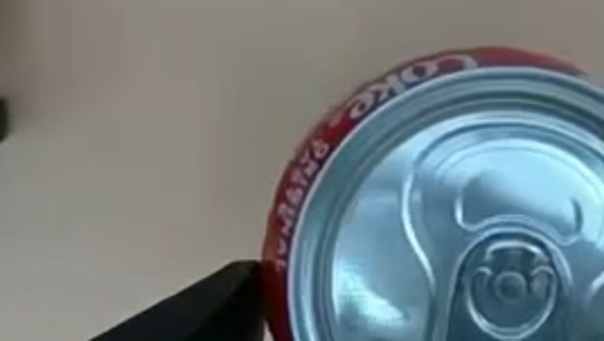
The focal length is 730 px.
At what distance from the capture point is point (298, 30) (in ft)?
0.77

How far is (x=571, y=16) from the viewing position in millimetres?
224

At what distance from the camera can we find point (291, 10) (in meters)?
0.23

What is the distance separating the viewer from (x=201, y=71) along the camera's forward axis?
0.789ft

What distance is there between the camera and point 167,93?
0.24 m

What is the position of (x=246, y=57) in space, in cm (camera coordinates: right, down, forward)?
(-1.7, -3.6, 23.8)

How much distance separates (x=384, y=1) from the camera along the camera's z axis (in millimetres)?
229

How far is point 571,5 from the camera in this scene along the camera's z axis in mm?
224

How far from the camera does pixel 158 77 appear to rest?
243 millimetres

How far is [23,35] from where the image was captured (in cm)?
24.4

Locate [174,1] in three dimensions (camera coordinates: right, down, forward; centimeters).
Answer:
(-3.9, -5.3, 23.9)

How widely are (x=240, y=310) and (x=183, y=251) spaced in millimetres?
152

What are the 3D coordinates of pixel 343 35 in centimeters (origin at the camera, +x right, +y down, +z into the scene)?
(1.4, -4.3, 23.2)

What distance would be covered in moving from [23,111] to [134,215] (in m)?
0.05
